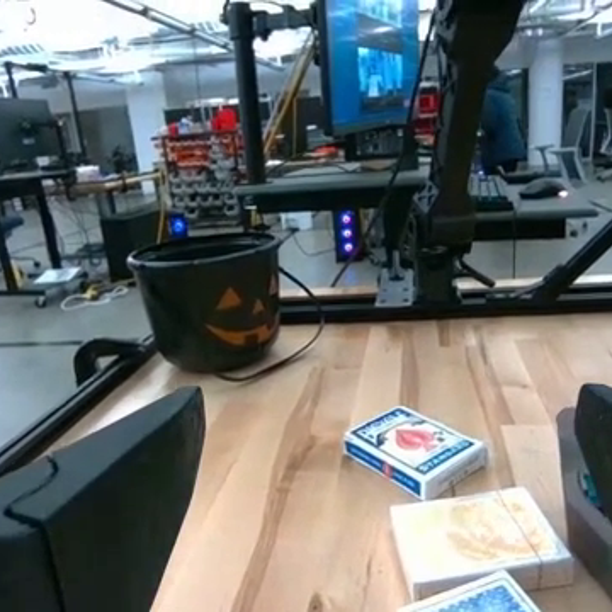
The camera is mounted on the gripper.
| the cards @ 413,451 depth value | 41.3cm. |
